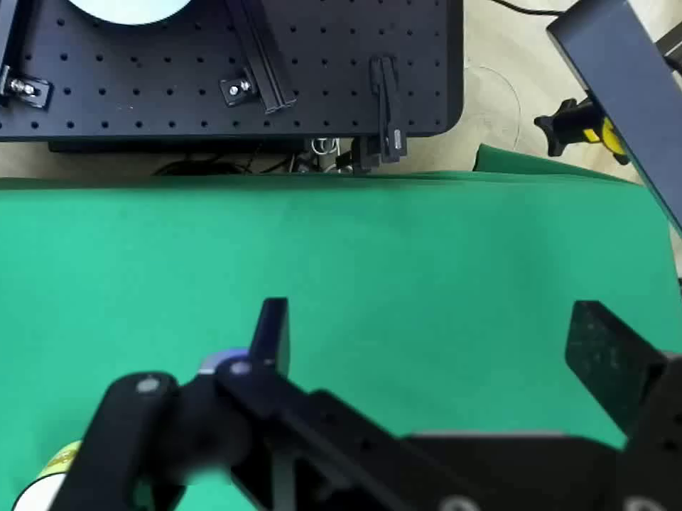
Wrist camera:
I'd like the distance from the camera to the spot at pixel column 415, row 349.
a: 62.3cm
b: 209.2cm
c: 114.2cm
a
From where this photo was taken, how far away is the spot at pixel column 121, row 453?
a: 6.0cm
b: 18.5cm
c: 12.7cm
d: 8.7cm
d
I wonder if the spot at pixel column 89, row 189 is further away from the camera than the spot at pixel column 288, row 414.
a: Yes
b: No
a
Compute the norm of the vector from the spot at pixel column 378, row 206 to the spot at pixel column 175, row 213.
a: 21.9cm
b: 10.8cm
a
